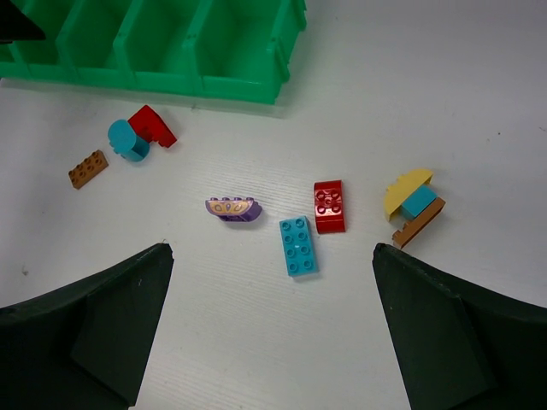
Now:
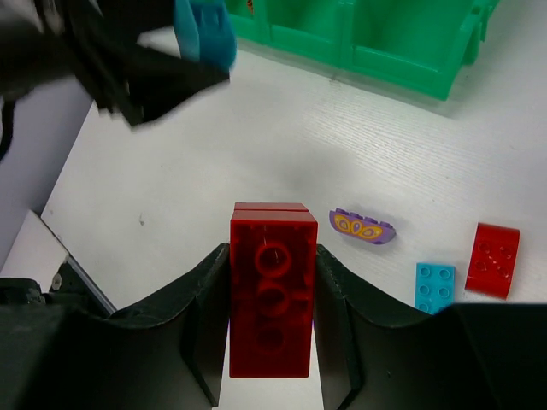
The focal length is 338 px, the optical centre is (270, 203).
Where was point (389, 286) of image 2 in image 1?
[265, 250]
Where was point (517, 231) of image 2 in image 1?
[339, 181]
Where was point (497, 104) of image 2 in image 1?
[309, 104]
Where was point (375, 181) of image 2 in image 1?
[239, 174]
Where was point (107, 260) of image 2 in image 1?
out of view
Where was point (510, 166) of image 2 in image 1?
[326, 140]
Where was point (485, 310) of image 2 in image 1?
on the gripper
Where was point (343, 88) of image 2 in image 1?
[202, 113]
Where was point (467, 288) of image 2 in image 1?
[318, 230]
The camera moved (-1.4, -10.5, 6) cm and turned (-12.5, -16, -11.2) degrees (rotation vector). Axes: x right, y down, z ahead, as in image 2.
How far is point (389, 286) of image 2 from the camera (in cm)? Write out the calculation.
In image 1: (265, 250)
Lens distortion: small
Without the rotation = (265, 250) rotated by (12.5, 16, 11.2) degrees = (359, 184)
Disparity in y = 184 - 286 = -102 px
Pixels from centre = 184 - 203 = -19 px
Depth = (focal length · move down - pixels from centre · move ahead) / disparity = (338 · (-10.5) - (-19) · 6) / (-102) = (-3549 - (-114)) / (-102) = -3435 / (-102) = 33.7 cm
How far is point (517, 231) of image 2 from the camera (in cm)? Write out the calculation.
In image 1: (339, 181)
Lens distortion: small
Without the rotation = (339, 181) rotated by (12.5, 16, 11.2) degrees = (462, 124)
Disparity in y = 124 - 231 = -107 px
Pixels from centre = 124 - 203 = -79 px
Depth = (focal length · move down - pixels from centre · move ahead) / disparity = (338 · (-10.5) - (-79) · 6) / (-107) = (-3549 - (-474)) / (-107) = -3075 / (-107) = 28.7 cm
